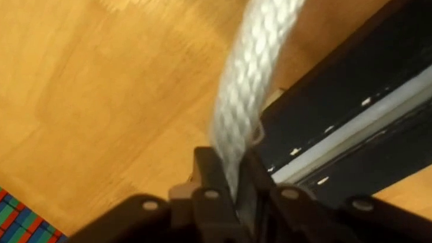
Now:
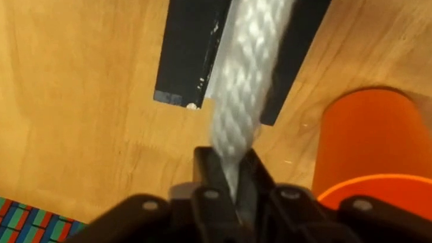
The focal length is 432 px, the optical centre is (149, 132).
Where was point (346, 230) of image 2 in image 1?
on the gripper
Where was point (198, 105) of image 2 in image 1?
hidden
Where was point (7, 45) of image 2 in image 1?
[57, 61]
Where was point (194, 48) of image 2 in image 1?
hidden
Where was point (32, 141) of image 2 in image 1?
[32, 139]
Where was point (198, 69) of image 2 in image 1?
hidden
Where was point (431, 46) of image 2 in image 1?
hidden
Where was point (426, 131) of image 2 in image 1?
out of view
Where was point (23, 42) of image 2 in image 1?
[73, 66]
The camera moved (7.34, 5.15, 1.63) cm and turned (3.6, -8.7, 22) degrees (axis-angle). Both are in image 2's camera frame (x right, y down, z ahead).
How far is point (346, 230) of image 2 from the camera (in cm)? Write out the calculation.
Same point in image 1: it moves with the camera, so can't triangulate
Depth by eye ≈ 10.3 cm
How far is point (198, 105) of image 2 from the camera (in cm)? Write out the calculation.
Same point in image 1: hidden, so can't triangulate
Depth by eye ≈ 23.9 cm
